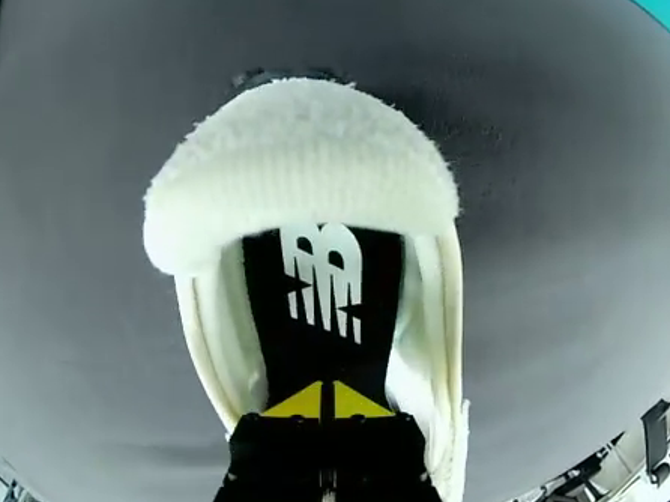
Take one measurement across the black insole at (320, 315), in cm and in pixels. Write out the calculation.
Actual span ~ 5.8 cm
Opposite edges: (253, 316), (396, 314)
Span in pixels = sqrt((396 - 253)**2 + (316 - 314)**2) = 143 px
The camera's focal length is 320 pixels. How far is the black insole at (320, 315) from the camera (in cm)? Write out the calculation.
Distance from the camera = focal length * actual span / span in pixels = 320 * 5.8 / 143 = 13.0 cm
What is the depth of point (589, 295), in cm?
19.1
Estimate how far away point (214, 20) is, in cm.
10.5
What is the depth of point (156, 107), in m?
0.119
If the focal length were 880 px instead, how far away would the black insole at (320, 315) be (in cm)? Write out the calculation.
Distance from the camera = focal length * actual span / span in pixels = 880 * 5.8 / 143 = 35.7 cm
